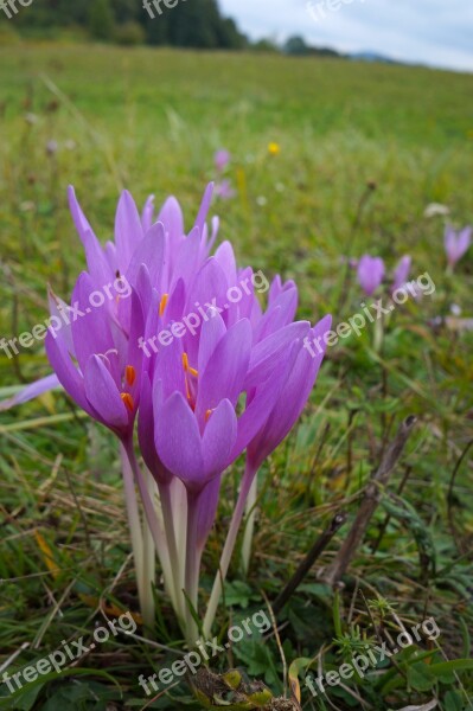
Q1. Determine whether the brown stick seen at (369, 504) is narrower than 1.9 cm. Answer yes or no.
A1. yes

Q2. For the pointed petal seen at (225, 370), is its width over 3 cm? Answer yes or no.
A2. no

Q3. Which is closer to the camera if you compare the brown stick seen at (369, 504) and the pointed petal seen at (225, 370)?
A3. pointed petal

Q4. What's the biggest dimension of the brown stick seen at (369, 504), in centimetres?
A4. 10.2

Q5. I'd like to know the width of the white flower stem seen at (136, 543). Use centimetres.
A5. 0.5

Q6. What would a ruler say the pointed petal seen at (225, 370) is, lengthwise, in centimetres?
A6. 5.0

